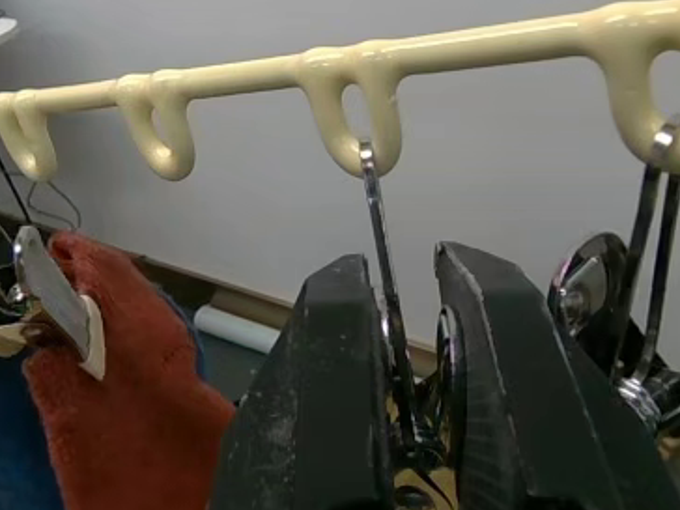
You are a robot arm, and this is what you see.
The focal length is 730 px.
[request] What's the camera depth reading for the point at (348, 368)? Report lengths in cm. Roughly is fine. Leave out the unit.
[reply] 7
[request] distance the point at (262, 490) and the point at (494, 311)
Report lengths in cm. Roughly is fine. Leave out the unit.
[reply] 3
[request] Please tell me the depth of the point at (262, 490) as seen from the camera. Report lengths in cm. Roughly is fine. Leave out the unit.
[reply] 6
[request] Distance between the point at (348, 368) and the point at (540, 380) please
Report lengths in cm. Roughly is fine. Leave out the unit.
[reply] 2
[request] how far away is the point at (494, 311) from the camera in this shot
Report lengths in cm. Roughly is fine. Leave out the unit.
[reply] 8
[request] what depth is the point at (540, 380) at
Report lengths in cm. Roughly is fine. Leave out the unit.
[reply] 7
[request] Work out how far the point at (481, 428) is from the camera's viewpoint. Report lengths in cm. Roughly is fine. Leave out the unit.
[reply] 7
